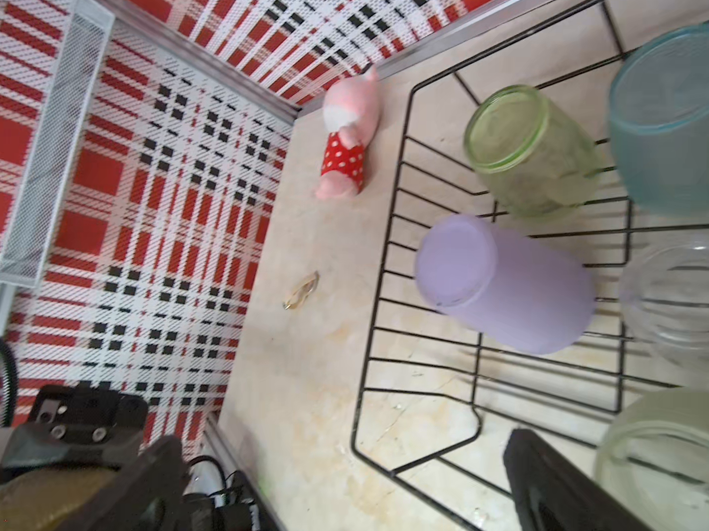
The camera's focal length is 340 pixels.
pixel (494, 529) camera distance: 11.9 inches
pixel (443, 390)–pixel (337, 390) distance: 7.1 inches
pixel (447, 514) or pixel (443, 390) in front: Pixel (447, 514)
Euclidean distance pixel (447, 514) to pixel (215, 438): 27.2 inches
